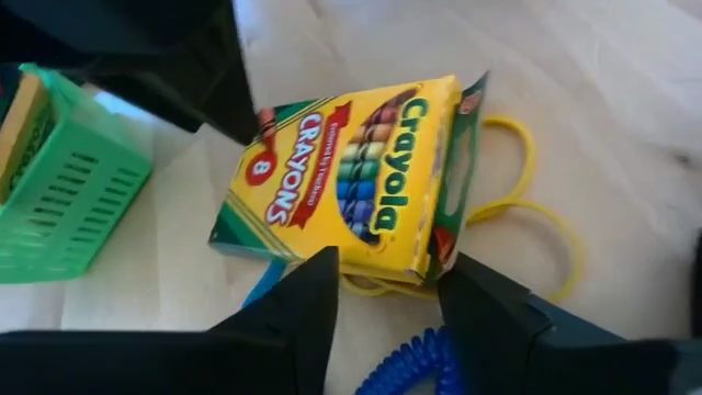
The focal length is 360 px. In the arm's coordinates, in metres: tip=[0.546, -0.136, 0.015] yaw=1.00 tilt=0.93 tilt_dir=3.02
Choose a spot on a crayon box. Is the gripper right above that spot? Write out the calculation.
Crayon box: pixel (340, 184)
Where the gripper would land: (386, 262)
Offset right in the picture: about -0.013 m
Offset up in the picture: about 0.027 m
Picture right, in the arm's axes = (cos(yaw), sin(yaw)) = (cos(1.00), sin(1.00)) = (0.540, 0.841)
Picture up, in the arm's axes = (-sin(yaw), cos(yaw)) = (-0.841, 0.540)
Move = offset right * picture right + offset up * picture up = -0.013 * (0.540, 0.841) + 0.027 * (-0.841, 0.540) = (-0.030, 0.004) m
New position = tip + move = (0.546, -0.136) + (-0.030, 0.004) = (0.516, -0.132) m
Distance to move = sqrt((-0.030)^2 + 0.004^2) = 0.030 m
Lined up (within 0.02 m)? 0.030 >= 0.02, so no
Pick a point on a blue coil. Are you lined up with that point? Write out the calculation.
Blue coil: pixel (425, 357)
Where the gripper would land: (386, 262)
Offset right in the picture: about 0.007 m
Offset up in the picture: about -0.028 m
Picture right, in the arm's axes = (cos(yaw), sin(yaw)) = (cos(1.00), sin(1.00)) = (0.540, 0.841)
Picture up, in the arm's axes = (-sin(yaw), cos(yaw)) = (-0.841, 0.540)
Move = offset right * picture right + offset up * picture up = 0.007 * (0.540, 0.841) + (-0.028) * (-0.841, 0.540) = (0.027, -0.009) m
New position = tip + move = (0.546, -0.136) + (0.027, -0.009) = (0.573, -0.145) m
Distance to move = sqrt(0.027^2 + (-0.009)^2) = 0.028 m
Lined up (within 0.02 m)? 0.028 >= 0.02, so no
